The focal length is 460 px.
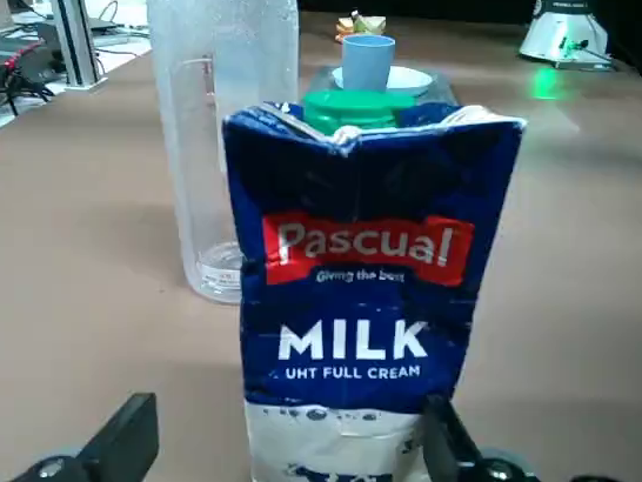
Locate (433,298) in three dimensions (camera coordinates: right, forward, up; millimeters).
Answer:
(32, 131, -16)

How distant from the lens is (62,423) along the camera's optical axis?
10.10 inches

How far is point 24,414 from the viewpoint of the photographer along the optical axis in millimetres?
260

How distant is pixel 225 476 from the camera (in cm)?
23.6

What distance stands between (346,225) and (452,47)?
1319mm

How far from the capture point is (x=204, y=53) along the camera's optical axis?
0.253 metres

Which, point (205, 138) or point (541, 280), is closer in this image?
point (205, 138)

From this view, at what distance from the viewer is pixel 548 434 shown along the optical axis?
0.873 ft

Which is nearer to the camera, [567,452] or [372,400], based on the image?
[372,400]

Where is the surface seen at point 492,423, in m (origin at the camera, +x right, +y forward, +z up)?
(0.103, 0.270, -0.110)

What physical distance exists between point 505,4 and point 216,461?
1.926 m

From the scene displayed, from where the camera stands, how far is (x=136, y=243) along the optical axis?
41.1 centimetres

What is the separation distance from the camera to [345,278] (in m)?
0.128

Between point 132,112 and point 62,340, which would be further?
point 132,112

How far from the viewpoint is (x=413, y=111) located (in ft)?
0.471

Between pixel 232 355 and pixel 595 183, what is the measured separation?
1.637 ft

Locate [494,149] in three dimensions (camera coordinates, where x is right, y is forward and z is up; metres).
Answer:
(0.043, 0.113, 0.022)

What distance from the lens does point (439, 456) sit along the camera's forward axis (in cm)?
11.7

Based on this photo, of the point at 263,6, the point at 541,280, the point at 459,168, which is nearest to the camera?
the point at 459,168

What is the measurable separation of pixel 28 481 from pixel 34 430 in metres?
0.200

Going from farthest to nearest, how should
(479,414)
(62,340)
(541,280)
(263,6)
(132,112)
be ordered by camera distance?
1. (132,112)
2. (541,280)
3. (62,340)
4. (479,414)
5. (263,6)

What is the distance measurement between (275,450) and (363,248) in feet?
0.248

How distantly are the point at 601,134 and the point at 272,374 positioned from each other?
77.2 cm
